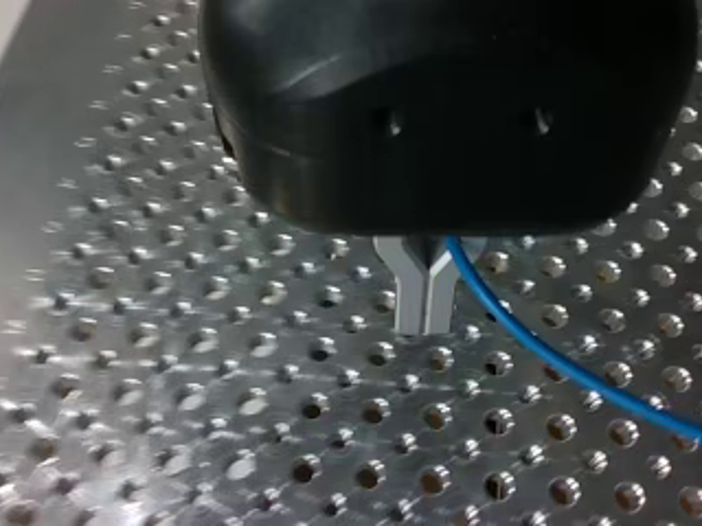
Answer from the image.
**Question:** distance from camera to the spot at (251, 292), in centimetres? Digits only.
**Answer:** 23.6

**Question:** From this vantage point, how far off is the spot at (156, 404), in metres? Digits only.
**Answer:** 0.215

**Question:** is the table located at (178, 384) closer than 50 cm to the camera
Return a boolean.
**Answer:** true

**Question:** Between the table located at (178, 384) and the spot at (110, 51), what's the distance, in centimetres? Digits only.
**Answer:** 15.9

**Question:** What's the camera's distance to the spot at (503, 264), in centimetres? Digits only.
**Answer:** 24.3

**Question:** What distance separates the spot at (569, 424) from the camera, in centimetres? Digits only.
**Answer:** 21.3

